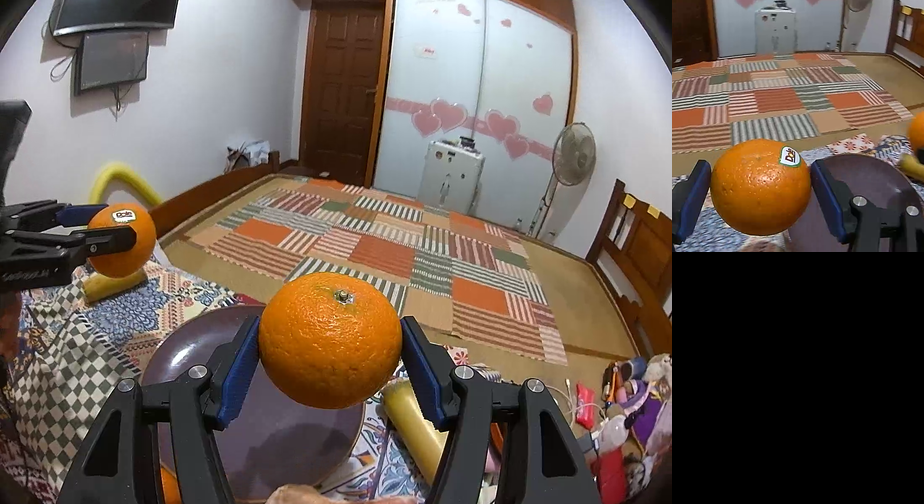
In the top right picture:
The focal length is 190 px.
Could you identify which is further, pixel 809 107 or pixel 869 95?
pixel 869 95

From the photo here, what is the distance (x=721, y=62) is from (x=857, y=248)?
4.028ft

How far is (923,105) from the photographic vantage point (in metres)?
0.889

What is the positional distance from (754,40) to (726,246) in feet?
6.636

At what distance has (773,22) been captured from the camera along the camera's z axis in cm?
148.0

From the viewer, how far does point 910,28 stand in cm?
123.6

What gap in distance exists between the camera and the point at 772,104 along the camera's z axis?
2.508ft

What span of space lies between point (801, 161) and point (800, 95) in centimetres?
73.2

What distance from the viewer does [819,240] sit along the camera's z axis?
19.9 cm

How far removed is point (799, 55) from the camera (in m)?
1.250

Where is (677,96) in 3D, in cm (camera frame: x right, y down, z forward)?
(-56.0, -13.8, 76.4)

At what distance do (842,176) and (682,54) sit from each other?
8.827 feet

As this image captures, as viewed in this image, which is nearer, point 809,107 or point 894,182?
point 894,182

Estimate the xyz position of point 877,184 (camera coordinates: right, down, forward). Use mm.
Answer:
(122, 88, 263)

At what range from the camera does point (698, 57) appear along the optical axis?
2165 mm

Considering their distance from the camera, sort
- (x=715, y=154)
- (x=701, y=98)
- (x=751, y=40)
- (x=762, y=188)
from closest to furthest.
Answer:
(x=762, y=188) < (x=715, y=154) < (x=701, y=98) < (x=751, y=40)

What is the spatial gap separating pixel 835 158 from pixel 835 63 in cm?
103.5

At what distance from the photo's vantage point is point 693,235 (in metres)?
0.190

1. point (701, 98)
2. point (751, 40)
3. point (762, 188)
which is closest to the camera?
point (762, 188)

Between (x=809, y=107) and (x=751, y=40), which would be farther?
(x=751, y=40)

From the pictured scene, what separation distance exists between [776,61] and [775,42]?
58.8 cm

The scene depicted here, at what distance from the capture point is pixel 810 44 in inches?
82.67

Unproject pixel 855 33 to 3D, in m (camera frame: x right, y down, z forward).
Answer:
(0.704, -1.036, 1.963)
